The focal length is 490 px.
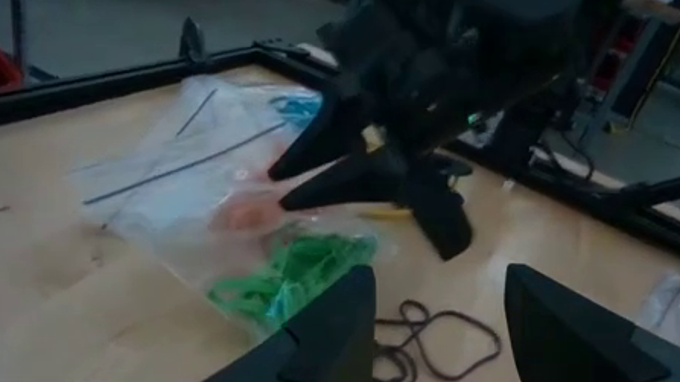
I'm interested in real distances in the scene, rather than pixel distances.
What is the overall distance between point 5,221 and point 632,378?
0.359 metres

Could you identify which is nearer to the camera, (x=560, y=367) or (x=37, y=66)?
(x=560, y=367)

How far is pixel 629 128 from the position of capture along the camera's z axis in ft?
11.575

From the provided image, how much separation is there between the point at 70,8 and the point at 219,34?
0.757 metres

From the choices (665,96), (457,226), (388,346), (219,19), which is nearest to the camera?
(457,226)

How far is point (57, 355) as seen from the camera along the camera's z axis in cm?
25.5

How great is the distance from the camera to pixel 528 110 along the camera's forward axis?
0.572 m

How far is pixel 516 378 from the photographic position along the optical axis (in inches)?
12.29

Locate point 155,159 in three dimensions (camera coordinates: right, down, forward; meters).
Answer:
(-0.145, -0.025, 0.413)

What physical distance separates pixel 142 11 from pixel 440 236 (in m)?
3.207

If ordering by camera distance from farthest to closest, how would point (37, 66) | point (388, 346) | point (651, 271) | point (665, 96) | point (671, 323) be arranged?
point (665, 96)
point (37, 66)
point (651, 271)
point (671, 323)
point (388, 346)

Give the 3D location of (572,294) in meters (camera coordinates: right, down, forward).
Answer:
(0.043, 0.019, 0.086)

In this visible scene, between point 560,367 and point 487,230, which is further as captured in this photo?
point 487,230

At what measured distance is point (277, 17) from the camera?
12.507ft

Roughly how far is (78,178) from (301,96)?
252 mm

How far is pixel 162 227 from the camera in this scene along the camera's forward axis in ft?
1.156

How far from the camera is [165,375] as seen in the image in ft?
0.848

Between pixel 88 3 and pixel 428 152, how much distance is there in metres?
3.141

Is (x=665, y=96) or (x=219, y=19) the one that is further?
(x=665, y=96)

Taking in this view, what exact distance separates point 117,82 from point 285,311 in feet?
1.085

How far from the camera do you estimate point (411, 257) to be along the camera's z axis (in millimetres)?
401

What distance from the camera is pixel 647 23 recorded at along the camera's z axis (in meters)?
2.178

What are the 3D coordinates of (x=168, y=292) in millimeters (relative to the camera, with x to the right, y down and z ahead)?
(-102, 61, 307)
